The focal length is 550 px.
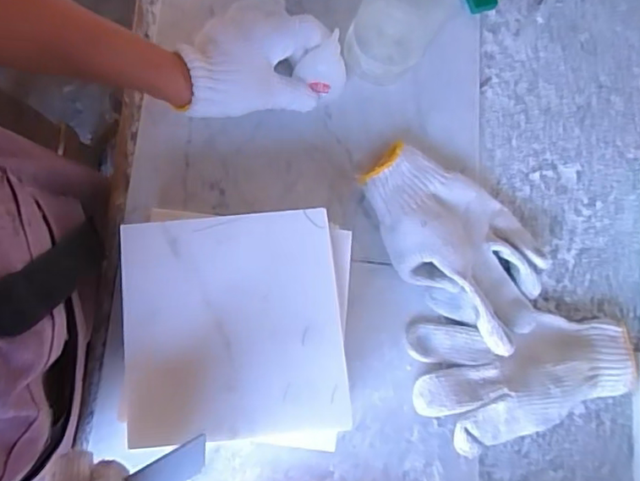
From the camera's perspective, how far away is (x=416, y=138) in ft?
1.654

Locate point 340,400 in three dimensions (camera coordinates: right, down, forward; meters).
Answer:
(0.011, 0.107, 0.399)

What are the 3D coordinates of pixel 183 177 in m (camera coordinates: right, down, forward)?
(-0.121, -0.055, 0.472)

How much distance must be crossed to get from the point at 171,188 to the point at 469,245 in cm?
25.2

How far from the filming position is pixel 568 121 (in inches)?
21.31

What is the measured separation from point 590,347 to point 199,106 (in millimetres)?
361

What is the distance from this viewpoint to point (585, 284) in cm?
52.3

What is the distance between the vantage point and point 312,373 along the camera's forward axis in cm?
39.6

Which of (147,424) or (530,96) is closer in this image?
(147,424)

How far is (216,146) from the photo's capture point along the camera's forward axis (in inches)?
18.65

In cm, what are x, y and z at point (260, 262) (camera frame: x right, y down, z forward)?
(-4.4, 1.5, 40.1)

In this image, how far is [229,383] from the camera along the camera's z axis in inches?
15.27

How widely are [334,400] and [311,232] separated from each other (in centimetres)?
11.5

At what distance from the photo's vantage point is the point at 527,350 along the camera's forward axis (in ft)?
1.577

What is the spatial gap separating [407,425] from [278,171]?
0.229m

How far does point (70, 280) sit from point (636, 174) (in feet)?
1.623

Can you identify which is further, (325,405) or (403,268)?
(403,268)

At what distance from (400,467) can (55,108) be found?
1141 millimetres

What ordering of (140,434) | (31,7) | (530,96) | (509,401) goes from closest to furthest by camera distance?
(31,7), (140,434), (509,401), (530,96)

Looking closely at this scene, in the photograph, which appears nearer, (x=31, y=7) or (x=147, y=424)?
(x=31, y=7)

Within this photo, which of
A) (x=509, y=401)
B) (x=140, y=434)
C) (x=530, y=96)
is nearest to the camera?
(x=140, y=434)

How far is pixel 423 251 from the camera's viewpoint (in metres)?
0.460

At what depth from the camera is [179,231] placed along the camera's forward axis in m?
0.396
